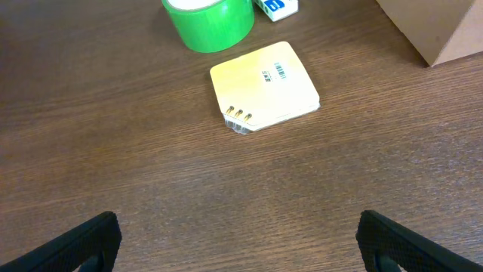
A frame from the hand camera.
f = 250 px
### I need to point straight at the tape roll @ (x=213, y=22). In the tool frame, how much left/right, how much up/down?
2.6 centimeters left; 6.7 centimeters up.

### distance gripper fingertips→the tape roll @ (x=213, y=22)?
19.9 centimeters.

